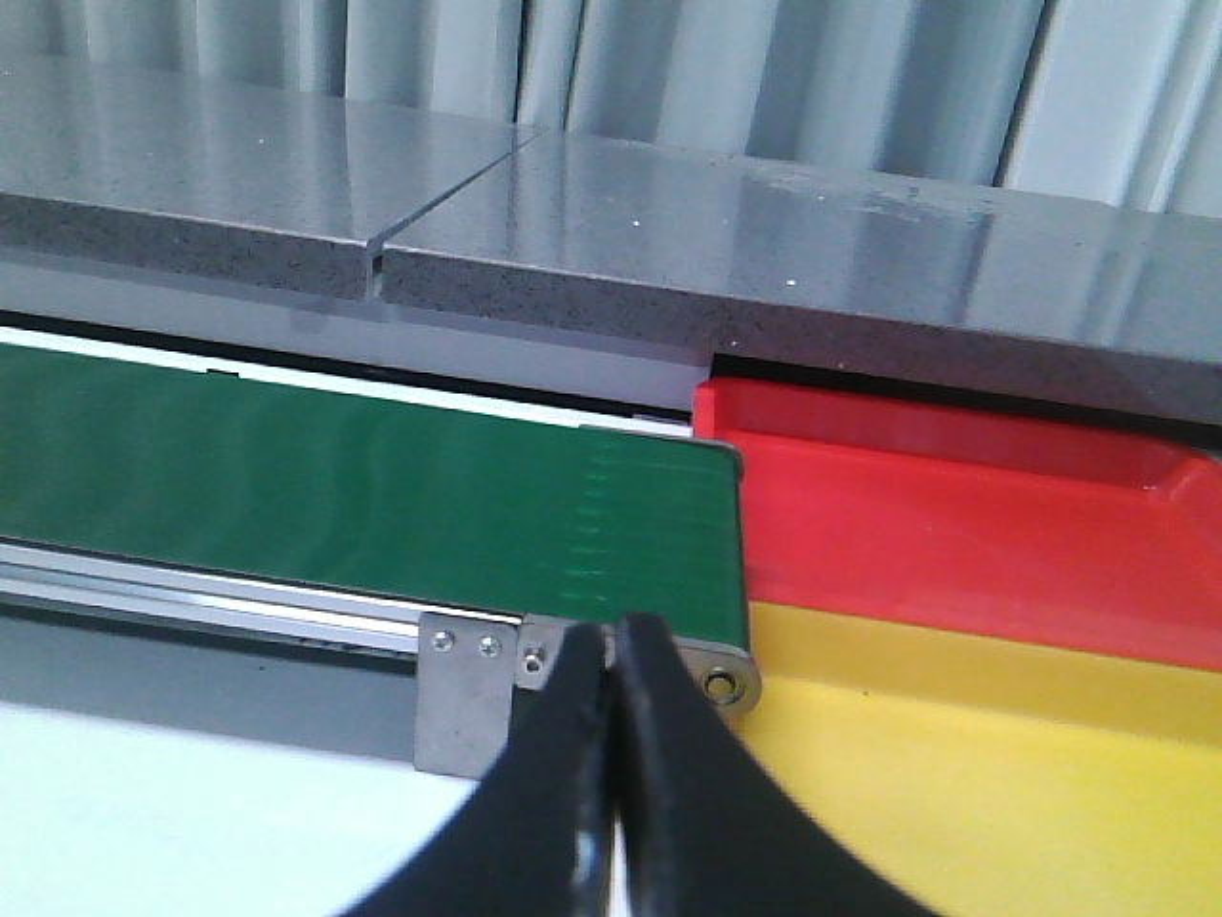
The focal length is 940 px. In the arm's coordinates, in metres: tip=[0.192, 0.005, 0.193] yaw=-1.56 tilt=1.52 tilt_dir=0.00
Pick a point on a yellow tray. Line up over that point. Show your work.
Yellow tray: pixel (955, 765)
Spot straight below the gripper: below the image
Error right in the image ≈ 0.148 m
Error up in the image ≈ 0.190 m
Image right, in the arm's axes = (cos(yaw), sin(yaw)) = (cos(-1.56), sin(-1.56)) = (0.011, -1.000)
Image up, in the arm's axes = (-sin(yaw), cos(yaw)) = (1.000, 0.011)
Move = error right × image right + error up × image up = 0.148 × (0.011, -1.000) + 0.190 × (1.000, 0.011) = (0.192, -0.146) m
Goal = tip + move = (0.192, 0.005) + (0.192, -0.146) = (0.384, -0.141) m
Distance to move = √(0.192² + (-0.146)²) = 0.241 m
Lined up before moving (within 0.02 m)? 0.241 ≥ 0.02, so no
